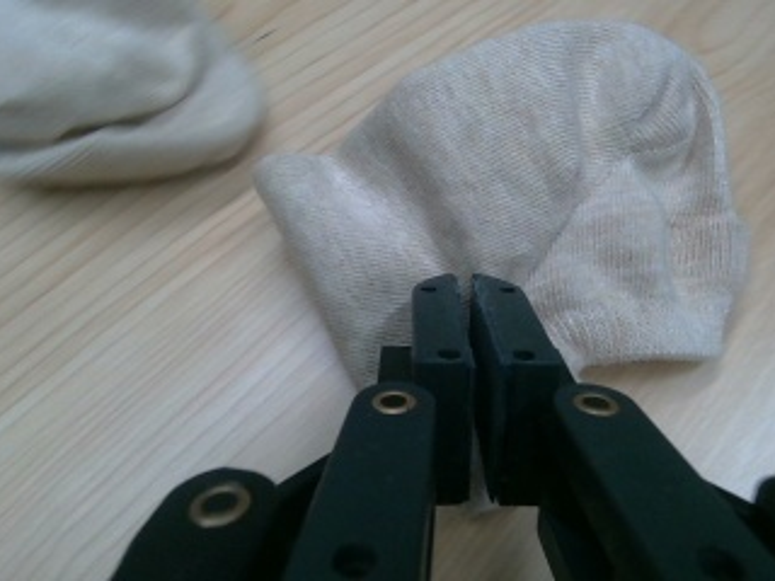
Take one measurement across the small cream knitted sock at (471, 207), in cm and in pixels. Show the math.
Actual size ≈ 9.7 cm
Endpoints: (282, 229), (727, 179)
Apparent size = sqrt((727 - 282)^2 + (229 - 179)^2) = 448 px
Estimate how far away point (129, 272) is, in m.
0.13
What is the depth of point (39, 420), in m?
0.11
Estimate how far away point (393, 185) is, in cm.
10.9
